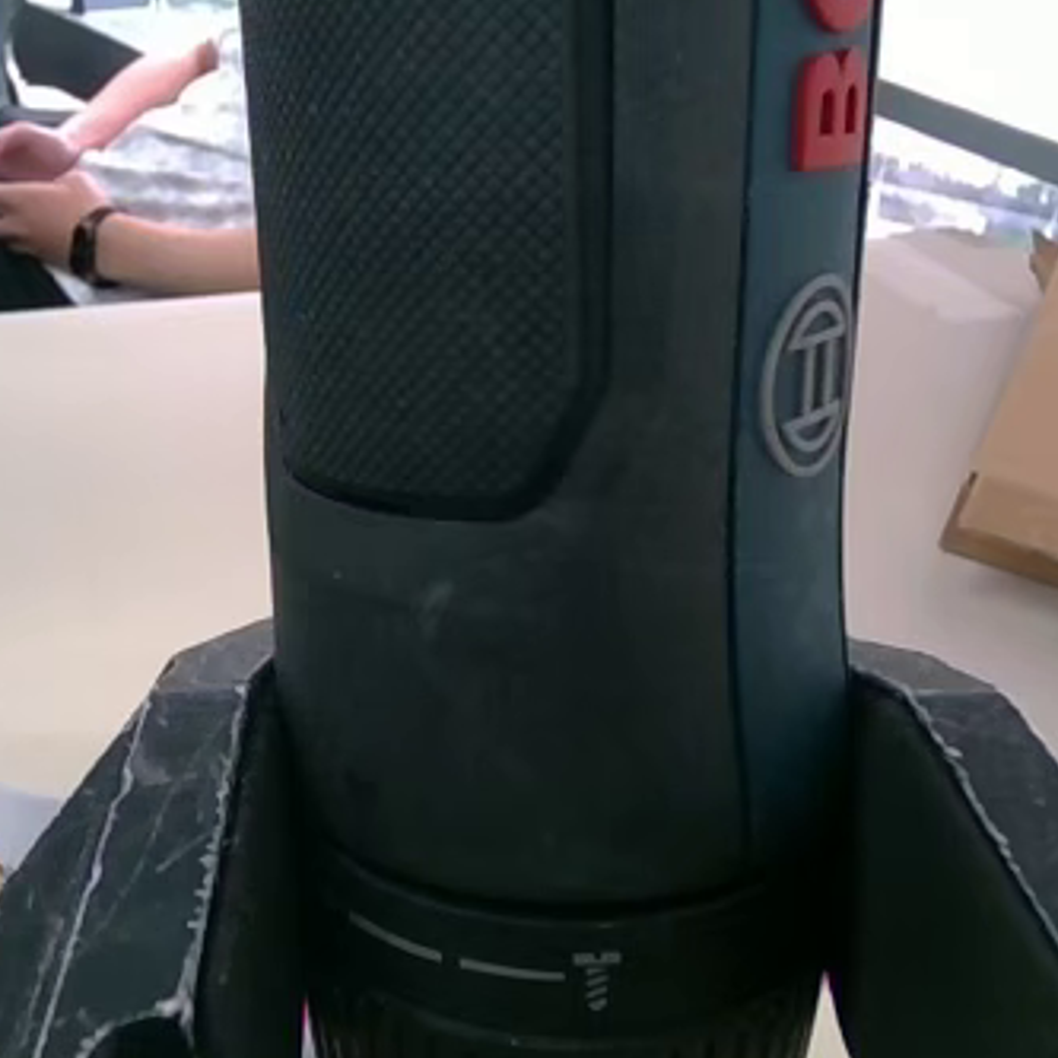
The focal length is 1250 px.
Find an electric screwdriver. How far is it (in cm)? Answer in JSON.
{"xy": [563, 1], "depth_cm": 5.9}
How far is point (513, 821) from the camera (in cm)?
7.2
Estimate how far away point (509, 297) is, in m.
0.063
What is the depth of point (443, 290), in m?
0.065
